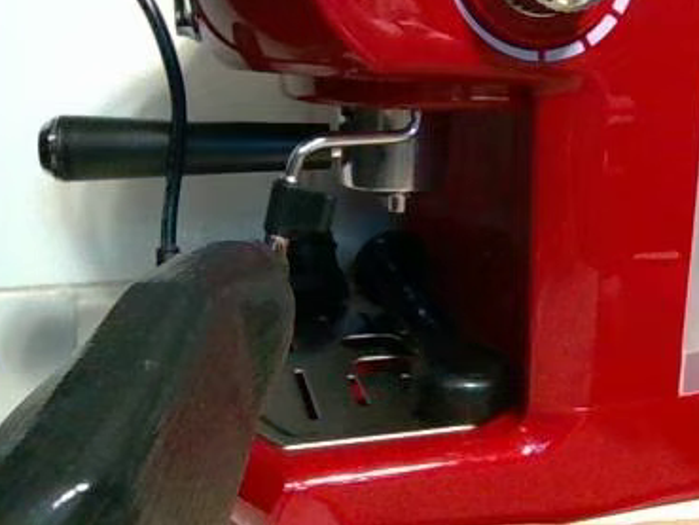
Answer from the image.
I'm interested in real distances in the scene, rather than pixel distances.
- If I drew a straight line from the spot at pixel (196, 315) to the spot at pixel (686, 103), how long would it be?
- I get 25.1 cm.
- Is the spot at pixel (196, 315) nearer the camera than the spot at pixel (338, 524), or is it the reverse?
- It's the spot at pixel (196, 315).
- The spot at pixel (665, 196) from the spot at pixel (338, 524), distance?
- I'd say 17.3 cm.
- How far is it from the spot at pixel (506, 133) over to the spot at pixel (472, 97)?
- Approximately 2.9 cm.
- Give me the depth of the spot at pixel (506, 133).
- 29.5 cm from the camera.
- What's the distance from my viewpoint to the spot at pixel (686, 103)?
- Maybe 27.2 cm.
